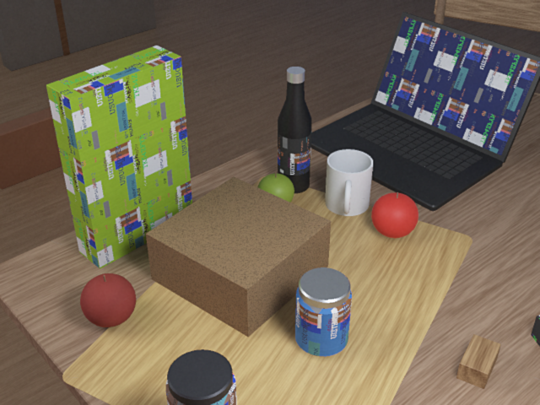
**Question:** From this vantage point, how far off is the box at (x=238, y=253)?
**Answer:** Depth: 1.028 m.

**Question:** From this vantage point, how far off is the jar at (x=323, y=311)?
**Answer:** Depth: 0.937 m.

**Question:** From this vantage point, how far off is the mug at (x=346, y=186)?
**Answer:** Depth: 1.198 m.

